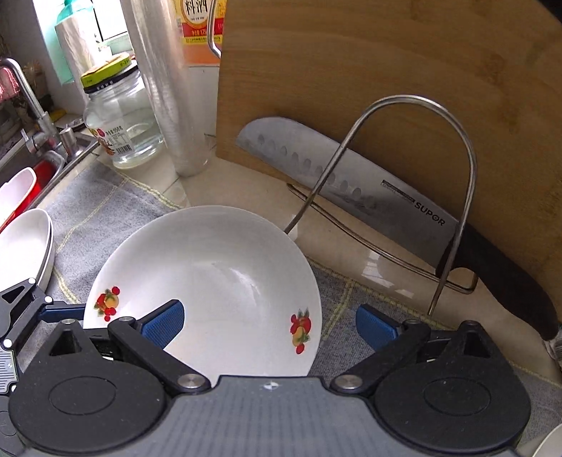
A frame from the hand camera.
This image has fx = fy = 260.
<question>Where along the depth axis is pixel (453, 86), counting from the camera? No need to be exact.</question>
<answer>around 11 centimetres</answer>
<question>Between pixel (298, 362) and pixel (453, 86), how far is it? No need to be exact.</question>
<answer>around 19 centimetres</answer>
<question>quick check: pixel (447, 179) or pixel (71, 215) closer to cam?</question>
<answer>pixel (447, 179)</answer>
